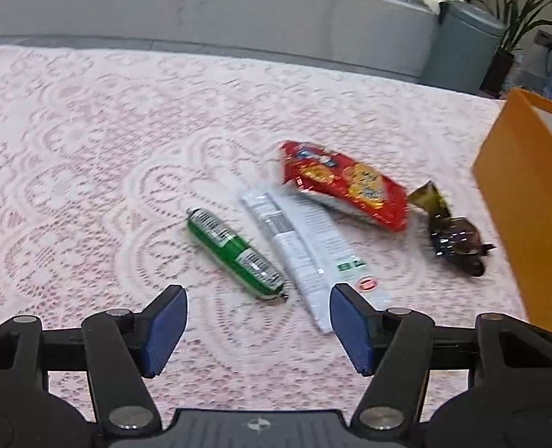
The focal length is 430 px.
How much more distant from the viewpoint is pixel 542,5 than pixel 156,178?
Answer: 112.5 cm
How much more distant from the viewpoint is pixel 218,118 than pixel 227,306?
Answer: 14.6 cm
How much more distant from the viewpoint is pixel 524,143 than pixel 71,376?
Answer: 14.4 cm
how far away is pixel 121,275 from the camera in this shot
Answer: 26.8 cm
